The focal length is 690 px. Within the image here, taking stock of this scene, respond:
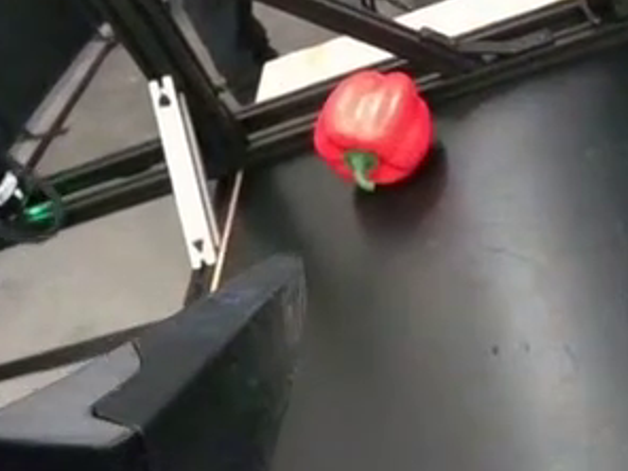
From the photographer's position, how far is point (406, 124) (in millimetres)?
489

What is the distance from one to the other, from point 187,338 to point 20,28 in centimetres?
363.7

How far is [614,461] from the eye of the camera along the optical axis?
310mm

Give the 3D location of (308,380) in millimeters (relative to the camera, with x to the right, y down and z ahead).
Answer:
(-1, 86, 430)

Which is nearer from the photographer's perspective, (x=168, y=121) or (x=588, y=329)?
(x=588, y=329)

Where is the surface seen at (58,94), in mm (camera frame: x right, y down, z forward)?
(-1152, -657, 3389)

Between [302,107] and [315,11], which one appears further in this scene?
[302,107]

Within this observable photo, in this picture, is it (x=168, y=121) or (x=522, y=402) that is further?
(x=168, y=121)

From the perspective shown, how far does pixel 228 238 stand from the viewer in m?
0.57

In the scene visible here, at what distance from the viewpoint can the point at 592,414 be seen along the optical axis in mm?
329

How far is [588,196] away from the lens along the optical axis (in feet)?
1.40

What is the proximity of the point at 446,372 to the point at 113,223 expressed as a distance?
1.267 feet

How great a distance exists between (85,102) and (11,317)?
53.83 inches

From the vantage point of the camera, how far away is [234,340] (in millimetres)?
82

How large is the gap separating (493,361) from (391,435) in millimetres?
67

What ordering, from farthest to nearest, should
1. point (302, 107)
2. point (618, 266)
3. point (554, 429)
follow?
point (302, 107), point (618, 266), point (554, 429)

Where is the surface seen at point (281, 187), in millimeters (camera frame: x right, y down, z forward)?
(-25, -40, 587)

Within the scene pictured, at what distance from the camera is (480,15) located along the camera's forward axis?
629 mm

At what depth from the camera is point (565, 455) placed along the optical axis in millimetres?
323

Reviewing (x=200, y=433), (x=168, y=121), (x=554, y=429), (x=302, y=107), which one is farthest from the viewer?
(x=302, y=107)

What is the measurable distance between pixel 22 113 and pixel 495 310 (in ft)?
10.59

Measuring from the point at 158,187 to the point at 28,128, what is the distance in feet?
9.24

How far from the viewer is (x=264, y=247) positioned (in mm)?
541
